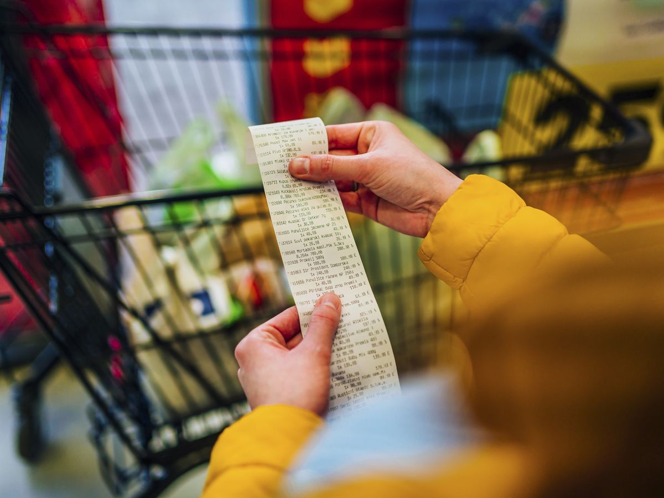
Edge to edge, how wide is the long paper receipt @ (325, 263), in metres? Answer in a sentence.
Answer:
The width across the long paper receipt @ (325, 263) works out to 0.078 m.
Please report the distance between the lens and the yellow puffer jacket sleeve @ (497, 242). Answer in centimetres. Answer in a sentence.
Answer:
In this image, the depth of the yellow puffer jacket sleeve @ (497, 242) is roughly 56.3 cm.
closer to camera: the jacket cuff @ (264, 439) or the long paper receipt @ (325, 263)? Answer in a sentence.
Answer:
Between the jacket cuff @ (264, 439) and the long paper receipt @ (325, 263), the one more in the foreground is the jacket cuff.
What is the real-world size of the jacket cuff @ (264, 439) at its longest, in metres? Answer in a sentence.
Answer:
Judging from the image, the jacket cuff @ (264, 439) is about 0.097 m long.
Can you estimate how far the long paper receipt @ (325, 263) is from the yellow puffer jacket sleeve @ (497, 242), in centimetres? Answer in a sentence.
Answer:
The actual distance between the yellow puffer jacket sleeve @ (497, 242) and the long paper receipt @ (325, 263) is close to 18.3 cm.
